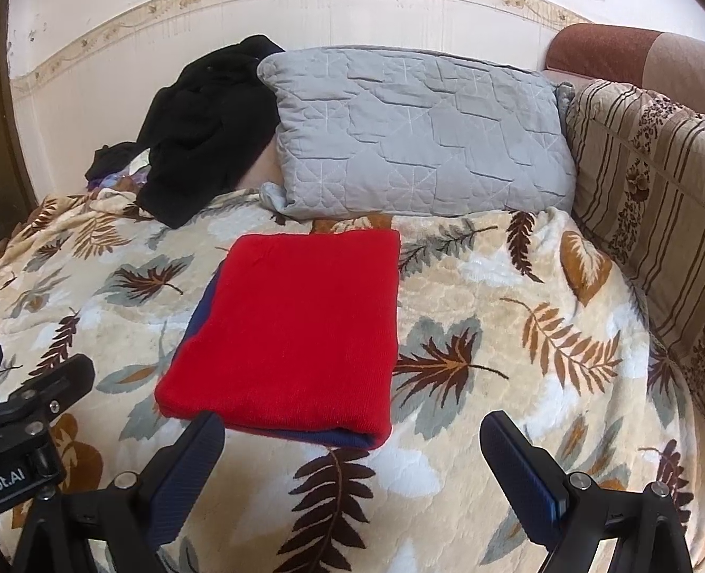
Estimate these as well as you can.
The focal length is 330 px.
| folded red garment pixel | (295,325) |
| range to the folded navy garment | 225 mm |
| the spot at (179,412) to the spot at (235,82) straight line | 740 mm |
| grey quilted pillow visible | yes |
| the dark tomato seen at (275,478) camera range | not in view |
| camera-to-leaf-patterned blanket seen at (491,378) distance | 284 mm |
